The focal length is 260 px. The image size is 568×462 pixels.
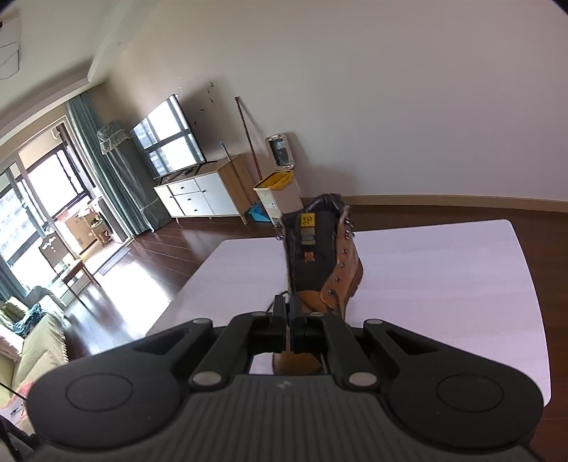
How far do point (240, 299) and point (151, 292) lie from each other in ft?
6.207

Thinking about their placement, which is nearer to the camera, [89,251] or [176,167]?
[176,167]

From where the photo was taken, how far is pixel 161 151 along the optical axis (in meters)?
2.621

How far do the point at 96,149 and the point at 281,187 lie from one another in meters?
2.844

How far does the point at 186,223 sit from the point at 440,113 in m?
2.883

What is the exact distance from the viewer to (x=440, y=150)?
1275 millimetres

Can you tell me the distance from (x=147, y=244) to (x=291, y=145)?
7.624 feet

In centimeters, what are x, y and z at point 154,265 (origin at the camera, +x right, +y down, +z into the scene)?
(-133.5, 24.7, 248.6)

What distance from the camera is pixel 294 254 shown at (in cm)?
37.0

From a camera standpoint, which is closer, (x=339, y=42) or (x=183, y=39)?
(x=339, y=42)

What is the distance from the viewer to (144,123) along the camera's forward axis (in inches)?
95.88

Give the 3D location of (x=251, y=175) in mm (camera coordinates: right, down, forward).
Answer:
(-290, -579, 2247)

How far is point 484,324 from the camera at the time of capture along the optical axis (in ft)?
0.926

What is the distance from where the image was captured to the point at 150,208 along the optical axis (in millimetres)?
3194

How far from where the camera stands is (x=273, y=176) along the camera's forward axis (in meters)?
1.994

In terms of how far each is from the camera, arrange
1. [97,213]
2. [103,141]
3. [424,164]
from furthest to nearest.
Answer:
[97,213]
[103,141]
[424,164]

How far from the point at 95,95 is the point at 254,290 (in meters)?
3.942

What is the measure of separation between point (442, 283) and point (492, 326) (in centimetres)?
12.1

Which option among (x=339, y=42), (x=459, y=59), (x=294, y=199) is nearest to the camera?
(x=459, y=59)

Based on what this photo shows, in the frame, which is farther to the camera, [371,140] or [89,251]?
[89,251]

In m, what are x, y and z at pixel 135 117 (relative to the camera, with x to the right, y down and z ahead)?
(-1.869, -1.563, 2.659)

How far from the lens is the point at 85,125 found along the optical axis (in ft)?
8.423

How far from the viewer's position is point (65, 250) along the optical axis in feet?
8.451
